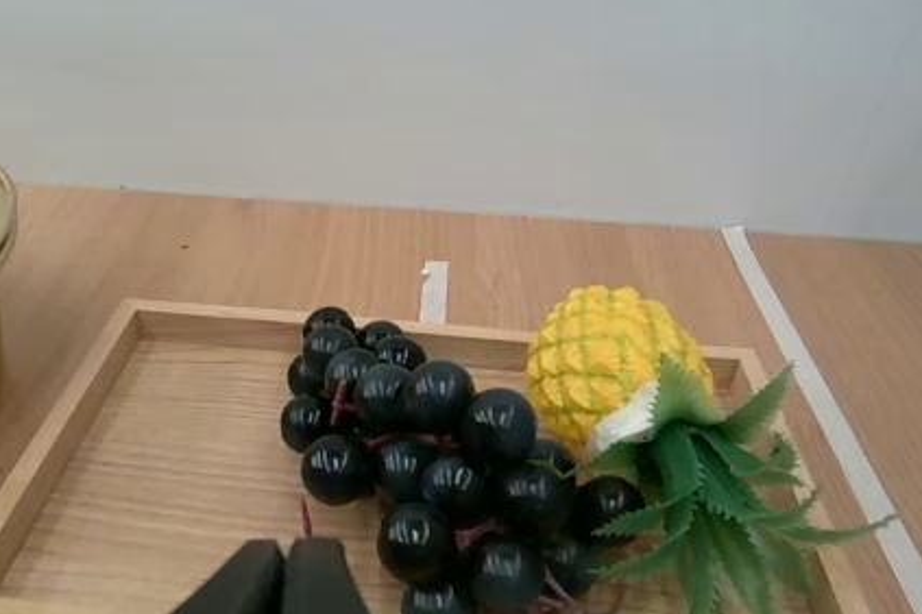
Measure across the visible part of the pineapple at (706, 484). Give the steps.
True size ≈ 11.3 cm
Endpoints: (581, 290), (777, 594)
Apparent size = √((777 - 581)² + (594 - 290)²) = 362 px
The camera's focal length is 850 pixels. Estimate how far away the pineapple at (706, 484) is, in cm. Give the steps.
Depth = focal length × true size / apparent size = 850 × 11.3 / 362 = 26.5 cm
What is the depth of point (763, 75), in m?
0.421
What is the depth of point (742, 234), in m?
0.467
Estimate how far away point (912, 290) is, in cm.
42.4
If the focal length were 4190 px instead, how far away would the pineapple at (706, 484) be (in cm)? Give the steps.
Depth = focal length × true size / apparent size = 4190 × 11.3 / 362 = 130.8 cm
